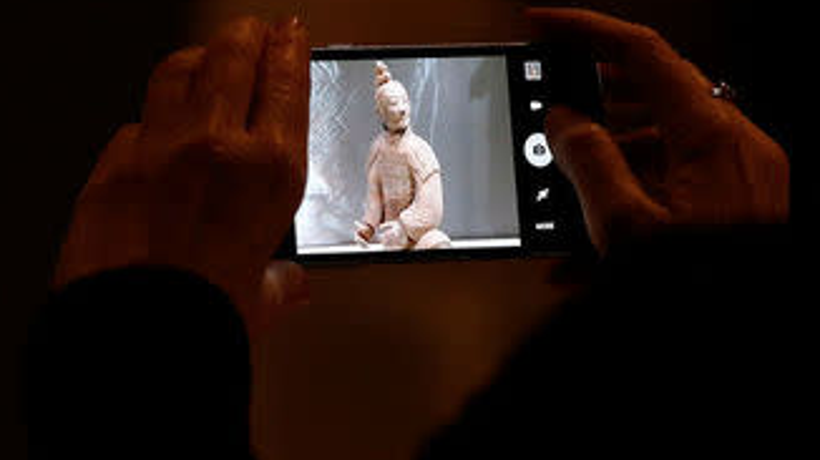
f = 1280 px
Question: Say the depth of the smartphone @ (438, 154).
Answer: 44 cm

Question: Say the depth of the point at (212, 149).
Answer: 36 cm

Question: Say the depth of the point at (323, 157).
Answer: 44 cm

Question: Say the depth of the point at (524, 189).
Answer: 44 cm

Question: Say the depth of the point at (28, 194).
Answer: 47 cm

